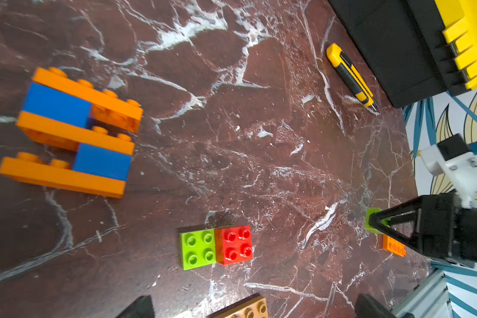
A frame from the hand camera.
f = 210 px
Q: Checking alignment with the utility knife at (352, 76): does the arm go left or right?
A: right
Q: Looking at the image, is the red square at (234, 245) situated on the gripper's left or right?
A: left
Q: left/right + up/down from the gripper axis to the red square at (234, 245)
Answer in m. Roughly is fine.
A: left 0.02, down 0.05
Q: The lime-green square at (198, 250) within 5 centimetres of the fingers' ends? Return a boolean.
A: false
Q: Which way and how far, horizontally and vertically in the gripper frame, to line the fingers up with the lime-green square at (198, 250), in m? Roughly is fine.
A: left 0.05, down 0.06
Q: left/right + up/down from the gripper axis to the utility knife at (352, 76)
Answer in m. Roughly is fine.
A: right 0.19, up 0.08
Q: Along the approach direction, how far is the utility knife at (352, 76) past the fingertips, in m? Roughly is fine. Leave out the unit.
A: 0.37
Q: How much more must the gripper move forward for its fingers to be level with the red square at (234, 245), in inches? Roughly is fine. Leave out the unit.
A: 4
